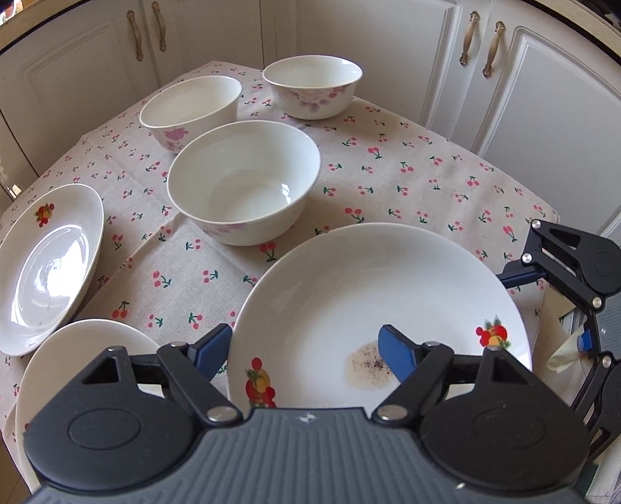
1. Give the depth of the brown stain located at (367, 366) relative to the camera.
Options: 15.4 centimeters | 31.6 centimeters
15.4 centimeters
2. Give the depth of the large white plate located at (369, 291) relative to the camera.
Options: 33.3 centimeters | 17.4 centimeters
17.4 centimeters
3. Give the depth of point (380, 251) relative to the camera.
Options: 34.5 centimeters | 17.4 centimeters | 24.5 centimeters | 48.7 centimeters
17.4 centimeters
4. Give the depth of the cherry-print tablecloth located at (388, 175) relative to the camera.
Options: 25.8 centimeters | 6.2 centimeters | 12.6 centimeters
25.8 centimeters
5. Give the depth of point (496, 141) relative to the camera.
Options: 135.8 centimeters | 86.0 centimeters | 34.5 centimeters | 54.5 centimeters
54.5 centimeters
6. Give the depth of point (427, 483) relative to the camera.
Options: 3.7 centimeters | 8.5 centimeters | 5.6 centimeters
3.7 centimeters
